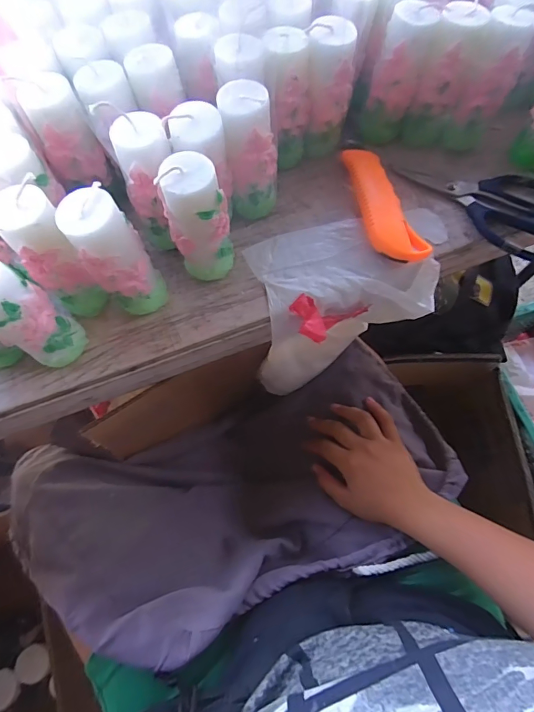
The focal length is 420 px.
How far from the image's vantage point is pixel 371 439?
1.502 feet

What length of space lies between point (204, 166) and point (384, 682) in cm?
33.3

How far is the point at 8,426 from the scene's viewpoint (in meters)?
0.35

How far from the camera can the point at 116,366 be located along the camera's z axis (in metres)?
0.34

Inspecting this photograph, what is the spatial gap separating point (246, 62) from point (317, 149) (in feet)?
0.36

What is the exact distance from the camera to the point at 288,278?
366 mm

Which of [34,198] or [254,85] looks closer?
[34,198]

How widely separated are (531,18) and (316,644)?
52.8 cm

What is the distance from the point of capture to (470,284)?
0.72m

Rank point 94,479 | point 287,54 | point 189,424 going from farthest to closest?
point 189,424, point 94,479, point 287,54

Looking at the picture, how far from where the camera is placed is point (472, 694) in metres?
0.23

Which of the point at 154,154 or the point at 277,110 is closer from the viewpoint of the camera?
the point at 154,154

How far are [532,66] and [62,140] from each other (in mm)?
430

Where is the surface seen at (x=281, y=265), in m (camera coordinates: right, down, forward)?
(0.013, -0.081, 0.374)

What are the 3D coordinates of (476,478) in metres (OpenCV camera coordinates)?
(0.450, 0.263, 0.894)

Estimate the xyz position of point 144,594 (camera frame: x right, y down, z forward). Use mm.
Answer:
(-126, 244, 427)

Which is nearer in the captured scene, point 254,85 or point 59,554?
point 254,85

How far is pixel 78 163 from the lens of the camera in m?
0.33

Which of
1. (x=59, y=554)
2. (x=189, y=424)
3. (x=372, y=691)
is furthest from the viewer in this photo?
(x=189, y=424)

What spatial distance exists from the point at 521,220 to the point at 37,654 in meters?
0.91

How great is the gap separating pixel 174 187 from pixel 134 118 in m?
0.06

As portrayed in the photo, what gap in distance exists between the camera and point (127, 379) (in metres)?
0.35

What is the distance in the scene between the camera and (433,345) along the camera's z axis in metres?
0.79
